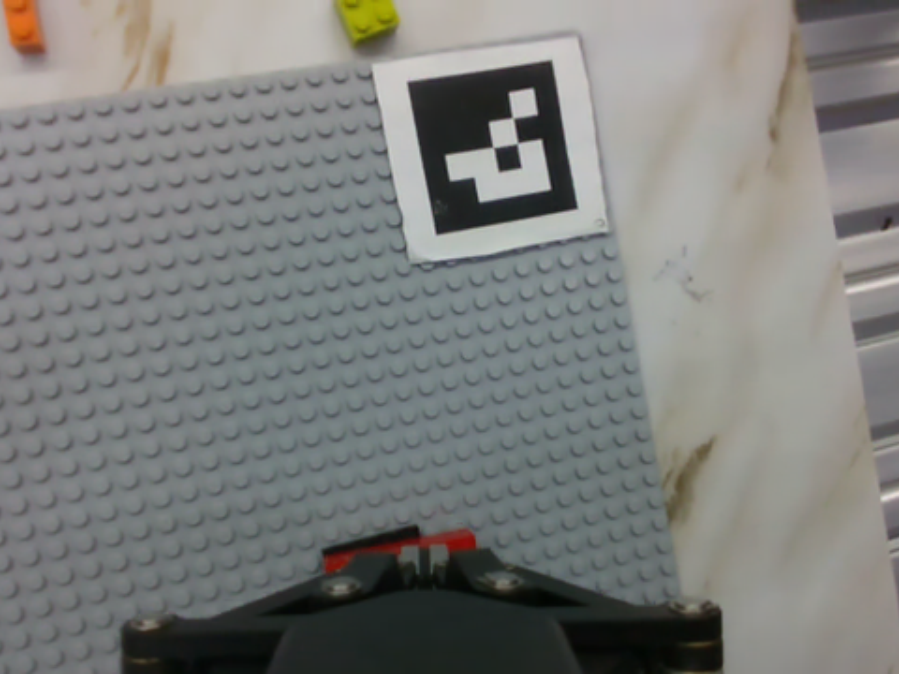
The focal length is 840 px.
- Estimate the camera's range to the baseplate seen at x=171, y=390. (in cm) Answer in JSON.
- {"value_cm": 26.1}
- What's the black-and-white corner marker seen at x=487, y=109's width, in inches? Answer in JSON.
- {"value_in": 2.8}
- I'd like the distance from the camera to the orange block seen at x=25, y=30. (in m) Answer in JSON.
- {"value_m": 0.243}
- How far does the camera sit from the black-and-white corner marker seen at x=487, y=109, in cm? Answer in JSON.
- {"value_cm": 27.9}
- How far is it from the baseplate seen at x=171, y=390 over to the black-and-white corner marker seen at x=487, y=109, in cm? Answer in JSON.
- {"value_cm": 13.6}
